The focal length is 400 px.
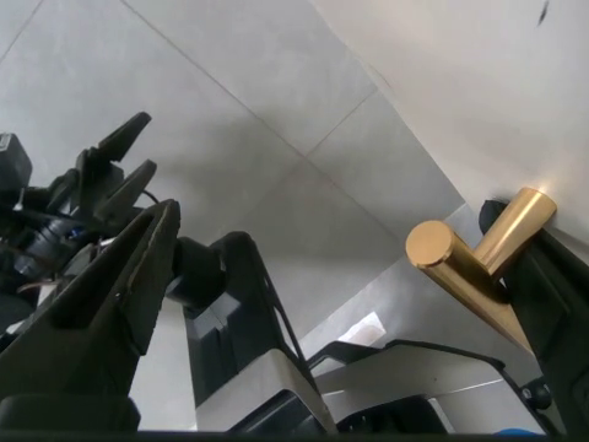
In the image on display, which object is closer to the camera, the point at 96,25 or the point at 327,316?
the point at 96,25

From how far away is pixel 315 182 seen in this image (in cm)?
72.0

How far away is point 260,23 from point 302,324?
2.360 ft

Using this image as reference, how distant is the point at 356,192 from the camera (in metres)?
0.761

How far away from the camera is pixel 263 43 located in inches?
20.97

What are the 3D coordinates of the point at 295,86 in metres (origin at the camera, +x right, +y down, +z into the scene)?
(0.001, -0.195, 0.584)

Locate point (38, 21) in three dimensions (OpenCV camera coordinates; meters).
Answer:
(-0.293, -0.228, 0.464)

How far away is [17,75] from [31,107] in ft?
0.138

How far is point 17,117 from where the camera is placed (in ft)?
1.734

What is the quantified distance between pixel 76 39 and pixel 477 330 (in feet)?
2.599

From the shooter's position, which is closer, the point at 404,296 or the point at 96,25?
the point at 96,25

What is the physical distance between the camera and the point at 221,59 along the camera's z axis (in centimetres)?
53.4

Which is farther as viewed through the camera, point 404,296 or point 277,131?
point 404,296

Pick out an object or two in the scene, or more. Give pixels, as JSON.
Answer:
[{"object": "brass door handle", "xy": [509, 240]}]

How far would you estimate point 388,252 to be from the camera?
909 mm

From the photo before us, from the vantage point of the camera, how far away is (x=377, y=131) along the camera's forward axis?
68.0 centimetres

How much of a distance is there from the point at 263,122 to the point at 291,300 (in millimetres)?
469

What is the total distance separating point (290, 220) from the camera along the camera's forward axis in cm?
76.7
